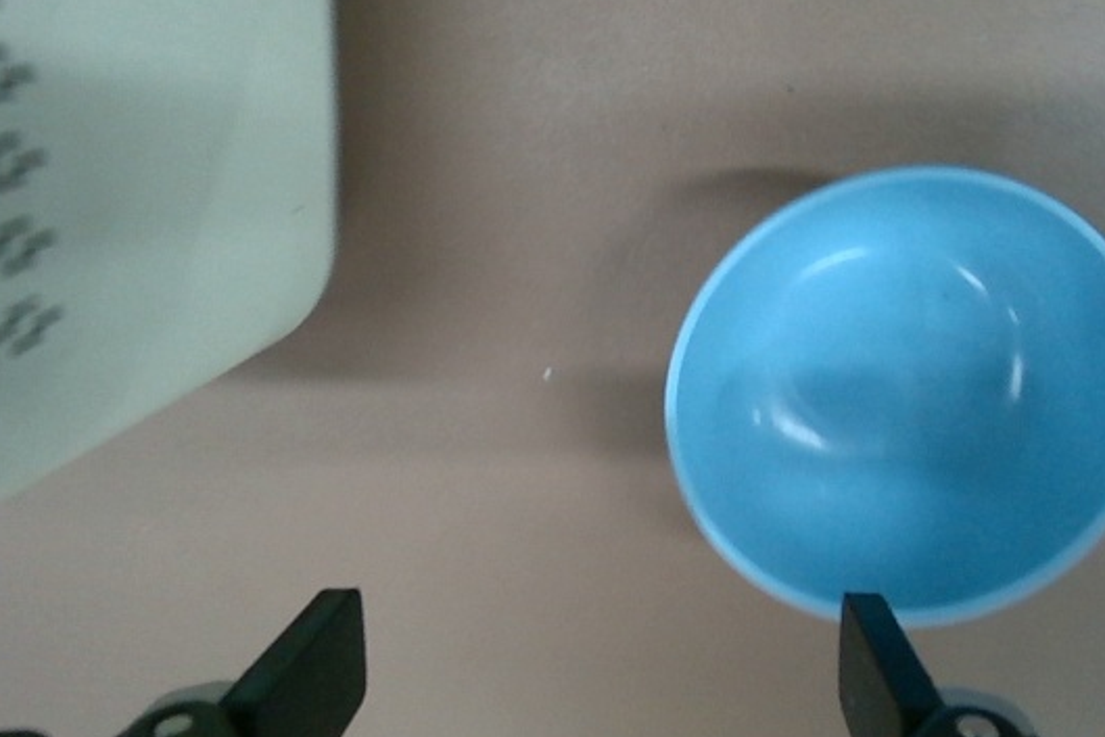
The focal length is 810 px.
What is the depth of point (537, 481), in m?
0.291
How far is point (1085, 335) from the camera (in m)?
0.240
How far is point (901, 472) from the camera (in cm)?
26.7
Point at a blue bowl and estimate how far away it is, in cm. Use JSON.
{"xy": [911, 397], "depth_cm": 26.6}
